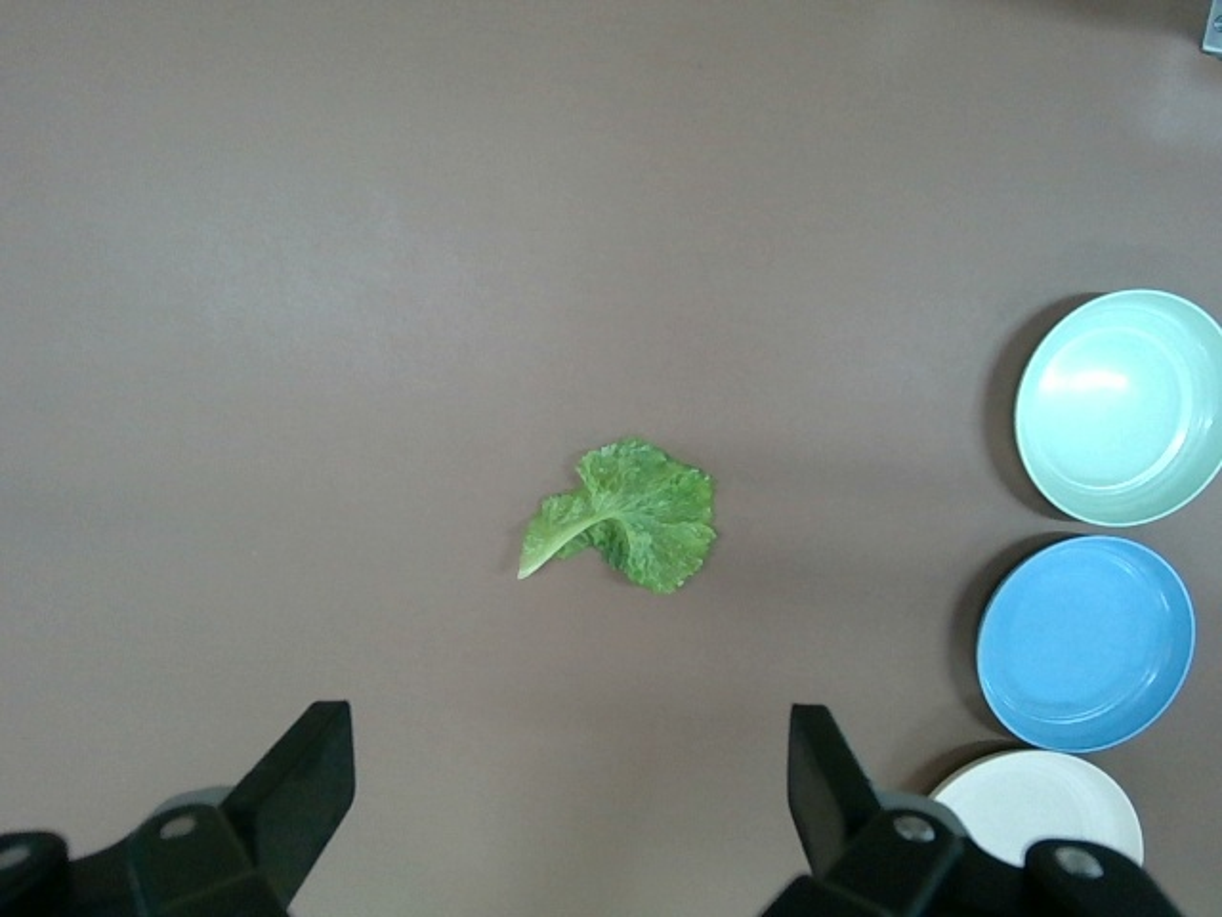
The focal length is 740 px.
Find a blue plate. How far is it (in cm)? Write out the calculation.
Pixel: (1089, 631)
Edges: (1086, 537), (1086, 751)
Size in the image = 751 − 537 = 214 px
True size ≈ 19.8 cm
Depth = focal length × true size ÷ size in the image = 740 × 19.8 ÷ 214 = 68.5 cm
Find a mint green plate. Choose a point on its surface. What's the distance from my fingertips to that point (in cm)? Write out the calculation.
Where the fingertips would meet: at (570, 746), depth ≈ 16.4 cm
Mint green plate: at (1117, 430), depth ≈ 63.8 cm
Ahead = object depth − fingertip depth = 63.8 − 16.4 = 47.4 cm
Right of the fingertips ≈ 44.6 cm
Down from the fingertips ≈ -9.3 cm
Distance = √(ahead² + right² + down²) = √(47.4² + 44.6² + (-9.3)²) = 65.7 cm
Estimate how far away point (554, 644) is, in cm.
63.7
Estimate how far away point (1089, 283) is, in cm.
62.6
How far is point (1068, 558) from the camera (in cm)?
64.8
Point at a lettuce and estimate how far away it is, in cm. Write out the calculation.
Pixel: (638, 507)
Edges: (541, 504), (712, 522)
Size in the image = √((712 − 541)² + (522 − 504)²) = 172 px
True size ≈ 14.3 cm
Depth = focal length × true size ÷ size in the image = 740 × 14.3 ÷ 172 = 61.5 cm
